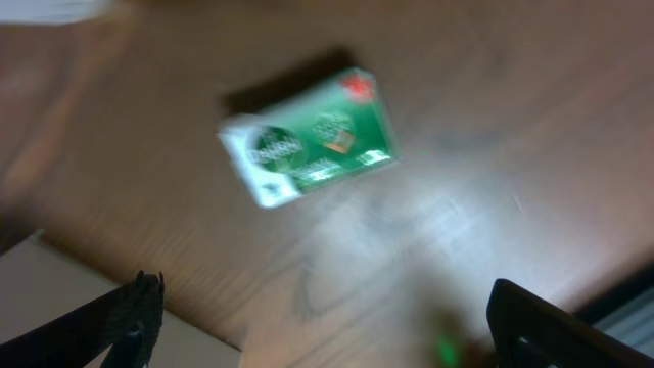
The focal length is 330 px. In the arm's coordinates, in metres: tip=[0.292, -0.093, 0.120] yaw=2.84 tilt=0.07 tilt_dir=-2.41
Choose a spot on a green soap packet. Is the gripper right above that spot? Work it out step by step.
Green soap packet: at (314, 141)
Spot straight below the gripper: (318, 177)
Gap right in the image ≈ -0.002 m
Gap up in the image ≈ 0.021 m
Image right, in the arm's axes = (cos(yaw), sin(yaw)) = (cos(2.84), sin(2.84)) = (-0.955, 0.297)
Image up, in the arm's axes = (-sin(yaw), cos(yaw)) = (-0.297, -0.955)
Move = gap right * image right + gap up * image up = -0.002 * (-0.955, 0.297) + 0.021 * (-0.297, -0.955) = (-0.004, -0.021) m
Target = tip + move = (0.292, -0.093) + (-0.004, -0.021) = (0.288, -0.114) m
Distance to move = sqrt((-0.004)^2 + (-0.021)^2) = 0.021 m
Lined up (within 0.02 m)? 0.021 >= 0.02, so no
